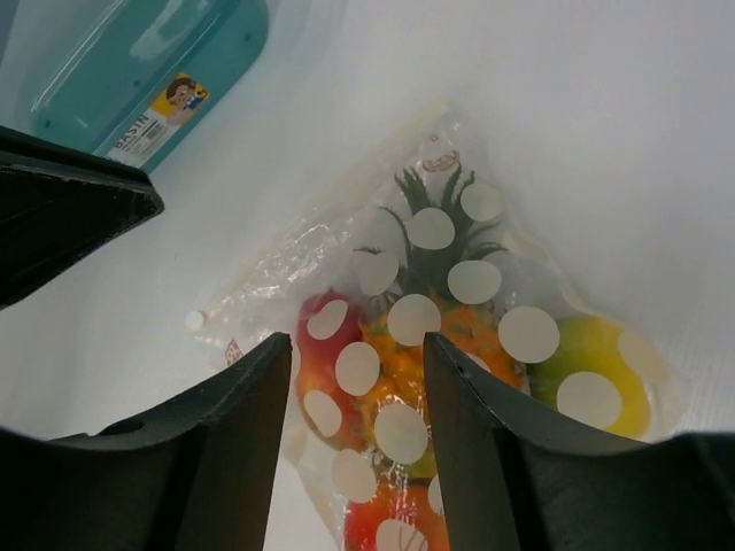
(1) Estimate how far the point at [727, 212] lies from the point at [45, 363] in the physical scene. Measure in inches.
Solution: 23.7
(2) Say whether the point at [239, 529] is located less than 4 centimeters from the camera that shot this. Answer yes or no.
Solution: No.
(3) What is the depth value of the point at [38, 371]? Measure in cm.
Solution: 46.3
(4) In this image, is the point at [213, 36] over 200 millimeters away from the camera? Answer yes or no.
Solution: Yes.
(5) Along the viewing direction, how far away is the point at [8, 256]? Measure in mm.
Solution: 170
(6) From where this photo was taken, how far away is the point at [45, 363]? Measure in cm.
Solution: 46.2
